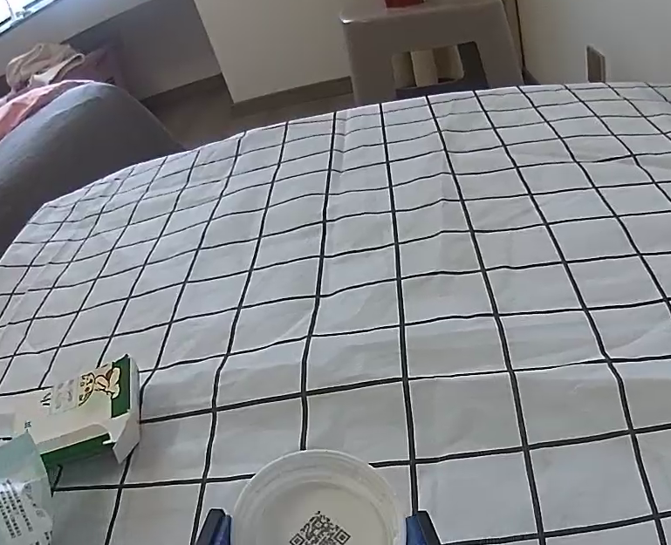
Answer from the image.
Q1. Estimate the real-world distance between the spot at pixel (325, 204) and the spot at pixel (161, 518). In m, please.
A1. Roughly 0.246 meters.

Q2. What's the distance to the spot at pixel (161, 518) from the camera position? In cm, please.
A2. I'd say 21.0 centimeters.

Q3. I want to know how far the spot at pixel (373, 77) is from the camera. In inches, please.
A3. Roughly 34.9 inches.

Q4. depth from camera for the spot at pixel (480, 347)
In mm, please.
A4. Its depth is about 239 millimeters.

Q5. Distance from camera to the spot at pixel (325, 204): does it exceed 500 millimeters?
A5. nope

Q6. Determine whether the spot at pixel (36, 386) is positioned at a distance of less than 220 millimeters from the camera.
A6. nope

